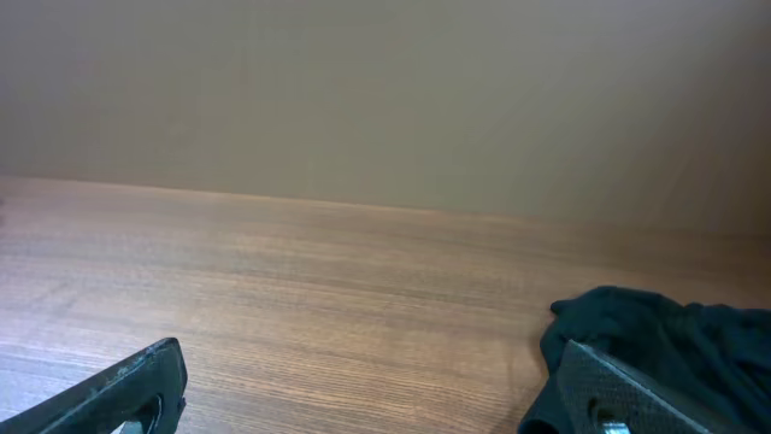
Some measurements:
Please tell me the depth of the black fabric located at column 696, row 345 as seen from the camera.
=> 0.299 meters
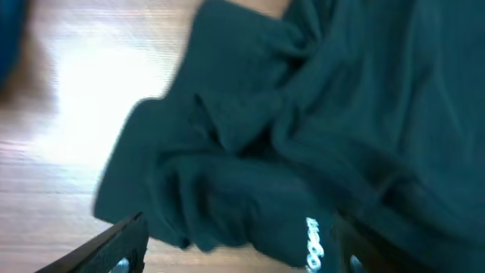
Please tell me the depth of the black fabric located at column 315, row 120 as seen from the camera.
=> 0.192 meters
